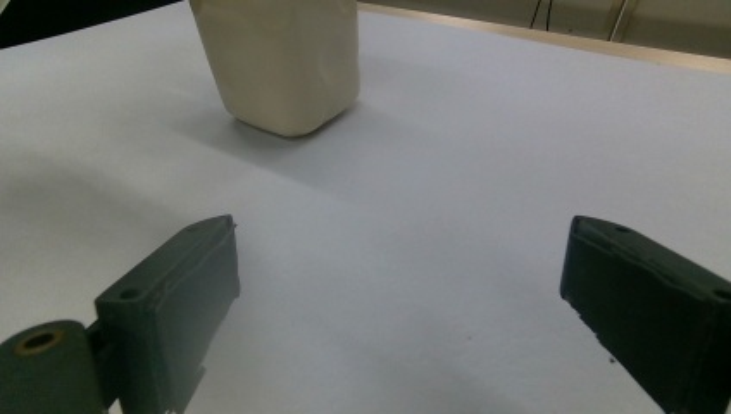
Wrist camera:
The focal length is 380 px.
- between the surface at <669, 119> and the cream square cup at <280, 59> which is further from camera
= surface at <669, 119>
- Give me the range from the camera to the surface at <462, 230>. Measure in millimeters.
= 182
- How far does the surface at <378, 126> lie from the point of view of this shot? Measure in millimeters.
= 257
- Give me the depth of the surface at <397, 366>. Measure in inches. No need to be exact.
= 5
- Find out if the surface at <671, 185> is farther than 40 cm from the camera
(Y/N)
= N
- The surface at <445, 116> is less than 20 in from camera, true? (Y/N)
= Y
